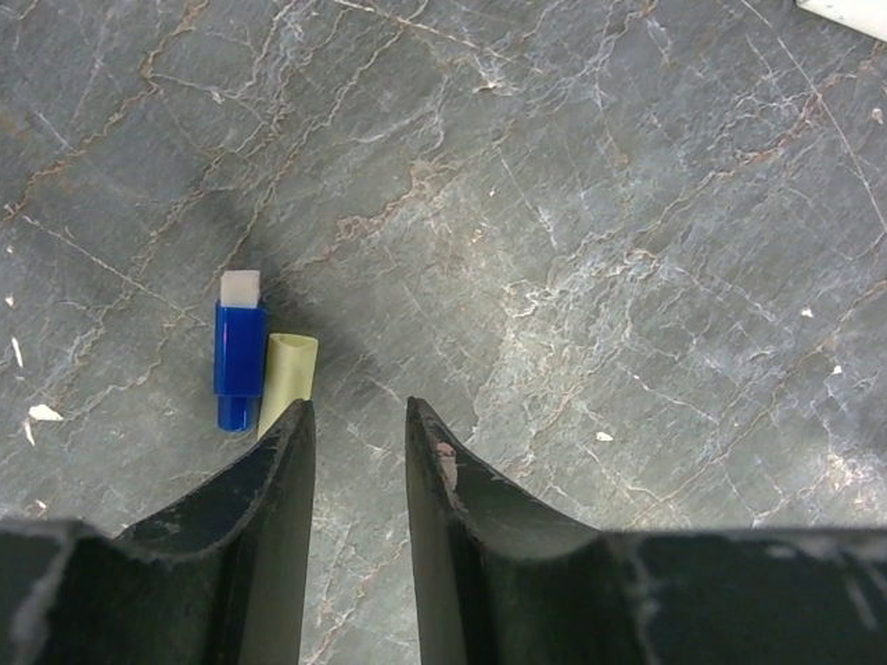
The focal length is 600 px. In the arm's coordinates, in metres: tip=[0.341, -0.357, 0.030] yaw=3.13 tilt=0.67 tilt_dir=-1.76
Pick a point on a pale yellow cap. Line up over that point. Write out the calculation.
Pale yellow cap: pixel (290, 363)
Spot straight below the gripper: (351, 388)
Offset right in the picture ≈ -0.016 m
Offset up in the picture ≈ 0.011 m
Picture right, in the arm's axes = (cos(yaw), sin(yaw)) = (cos(3.13), sin(3.13)) = (-1.000, 0.012)
Picture up, in the arm's axes = (-sin(yaw), cos(yaw)) = (-0.012, -1.000)
Move = offset right × picture right + offset up × picture up = -0.016 × (-1.000, 0.012) + 0.011 × (-0.012, -1.000) = (0.016, -0.011) m
New position = tip + move = (0.341, -0.357) + (0.016, -0.011) = (0.357, -0.368) m
Distance to move = √(0.016² + (-0.011)²) = 0.019 m
Lined up before moving (within 0.02 m)? 0.019 < 0.02, so yes
